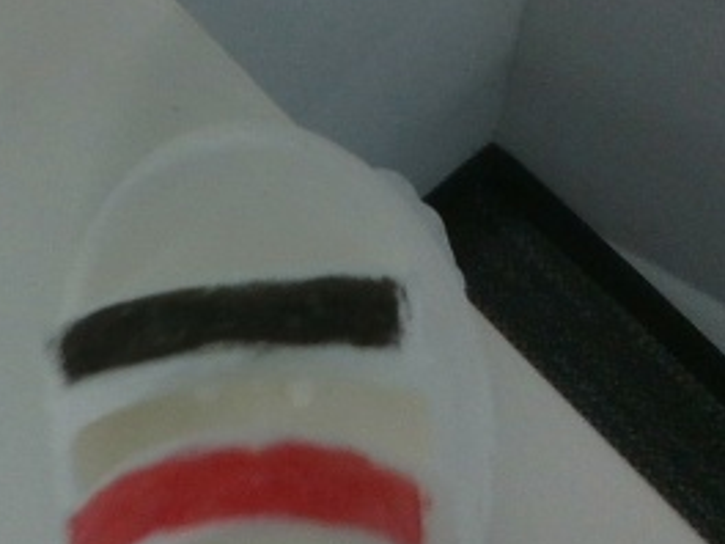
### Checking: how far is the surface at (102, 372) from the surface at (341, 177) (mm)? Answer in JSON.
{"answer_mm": 51}

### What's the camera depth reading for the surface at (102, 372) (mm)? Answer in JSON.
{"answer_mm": 188}

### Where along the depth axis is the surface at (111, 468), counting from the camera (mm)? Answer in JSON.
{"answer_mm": 185}

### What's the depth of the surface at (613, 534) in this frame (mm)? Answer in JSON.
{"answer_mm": 189}

